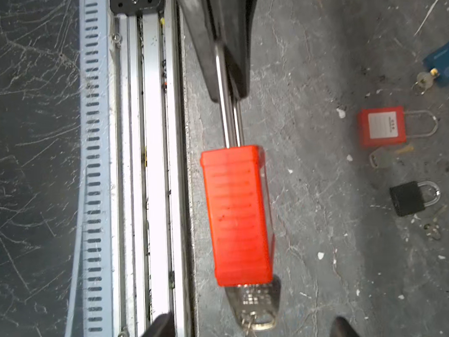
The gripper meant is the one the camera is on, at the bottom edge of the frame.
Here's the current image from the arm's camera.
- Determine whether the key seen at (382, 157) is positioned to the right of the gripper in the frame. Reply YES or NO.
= YES
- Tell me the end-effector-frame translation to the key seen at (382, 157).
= right by 159 mm, down by 55 mm and forward by 240 mm
